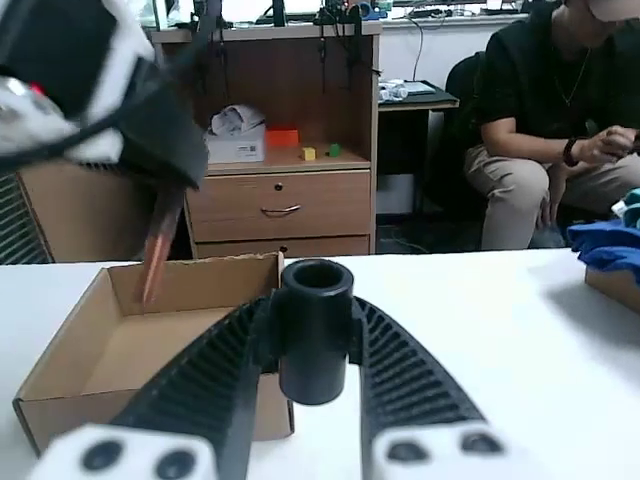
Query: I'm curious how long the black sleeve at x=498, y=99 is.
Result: 9.4 inches.
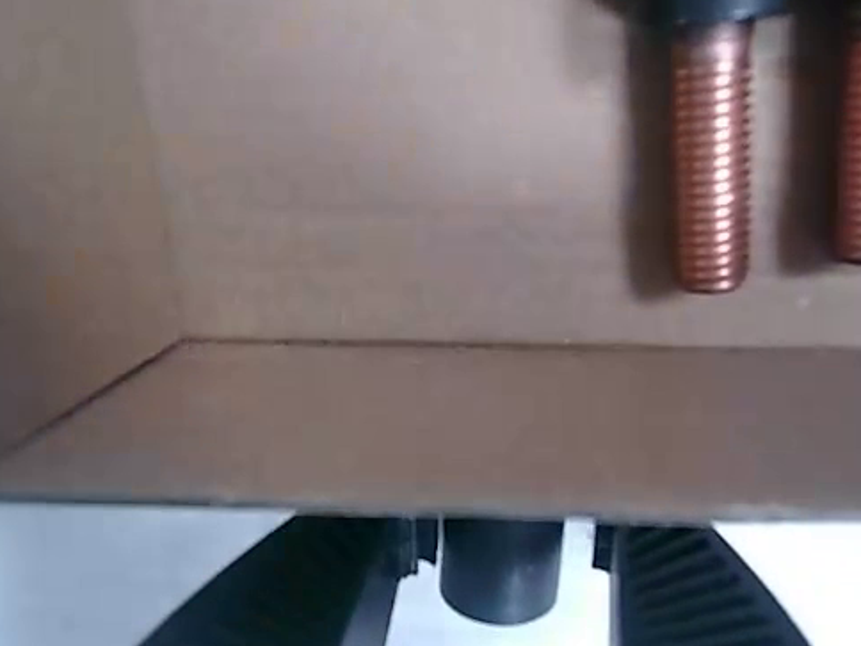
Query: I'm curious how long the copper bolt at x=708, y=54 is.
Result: 1.3 inches.
